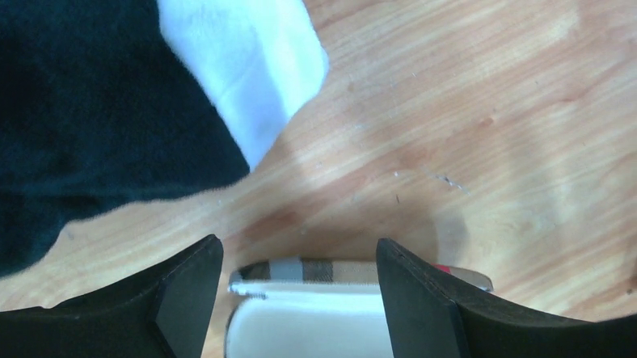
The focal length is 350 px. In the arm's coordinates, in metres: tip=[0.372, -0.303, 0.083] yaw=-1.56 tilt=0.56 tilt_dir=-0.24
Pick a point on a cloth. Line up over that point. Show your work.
Cloth: pixel (127, 98)
Spot straight below the gripper: (284, 190)
Error right in the image ≈ -0.054 m
Error up in the image ≈ 0.060 m
Image right, in the arm's axes = (cos(yaw), sin(yaw)) = (cos(-1.56), sin(-1.56)) = (0.011, -1.000)
Image up, in the arm's axes = (-sin(yaw), cos(yaw)) = (1.000, 0.011)
Move = error right × image right + error up × image up = -0.054 × (0.011, -1.000) + 0.060 × (1.000, 0.011) = (0.059, 0.055) m
New position = tip + move = (0.372, -0.303) + (0.059, 0.055) = (0.431, -0.248) m
Distance to move = √(0.059² + 0.055²) = 0.081 m
Lined up to begin with (within 0.02 m)? 0.081 ≥ 0.02, so no
